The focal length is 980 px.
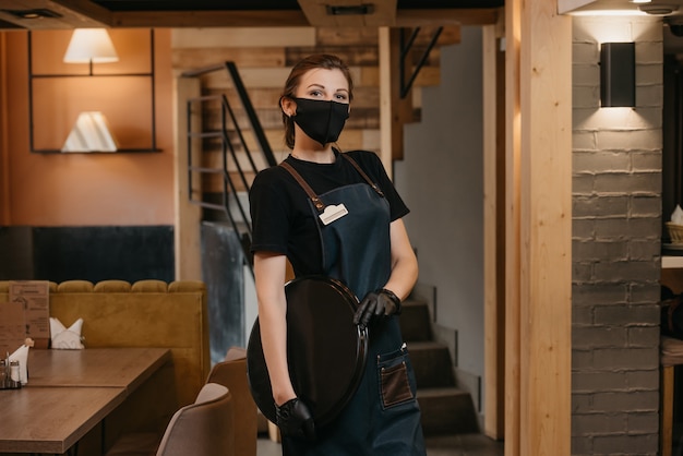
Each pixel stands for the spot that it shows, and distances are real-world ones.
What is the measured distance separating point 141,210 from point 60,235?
0.63 metres

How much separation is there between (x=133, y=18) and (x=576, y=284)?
2.67 m

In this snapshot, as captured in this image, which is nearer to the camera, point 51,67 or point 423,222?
point 423,222

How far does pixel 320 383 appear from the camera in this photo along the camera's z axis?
2.28 meters

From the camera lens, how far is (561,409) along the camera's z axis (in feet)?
12.7

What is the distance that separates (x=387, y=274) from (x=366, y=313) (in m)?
0.19

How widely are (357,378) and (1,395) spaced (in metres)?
1.41

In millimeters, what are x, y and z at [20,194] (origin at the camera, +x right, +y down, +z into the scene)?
(-2398, -248, 7324)

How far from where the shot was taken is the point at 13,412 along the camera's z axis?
2.83 meters

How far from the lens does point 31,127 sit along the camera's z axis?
725 cm

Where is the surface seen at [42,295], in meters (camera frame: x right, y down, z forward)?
(-1.20, 0.27, 3.92)

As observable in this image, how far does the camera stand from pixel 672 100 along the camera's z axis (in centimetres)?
512

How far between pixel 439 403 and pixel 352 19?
2.15 m

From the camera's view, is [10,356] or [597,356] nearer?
[10,356]

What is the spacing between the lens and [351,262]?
2318mm

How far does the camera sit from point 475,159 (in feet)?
18.2

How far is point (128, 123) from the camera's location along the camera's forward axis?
7.27 meters

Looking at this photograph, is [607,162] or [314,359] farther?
[607,162]

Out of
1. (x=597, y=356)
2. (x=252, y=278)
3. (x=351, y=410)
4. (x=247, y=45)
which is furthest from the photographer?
(x=247, y=45)

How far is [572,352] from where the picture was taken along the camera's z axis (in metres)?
3.88

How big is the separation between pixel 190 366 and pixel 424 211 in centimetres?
255

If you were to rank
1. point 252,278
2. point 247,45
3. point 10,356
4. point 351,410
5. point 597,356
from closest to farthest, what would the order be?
point 351,410, point 10,356, point 597,356, point 252,278, point 247,45

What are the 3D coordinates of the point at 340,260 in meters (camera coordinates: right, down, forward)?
(0.00, 0.08, 2.31)
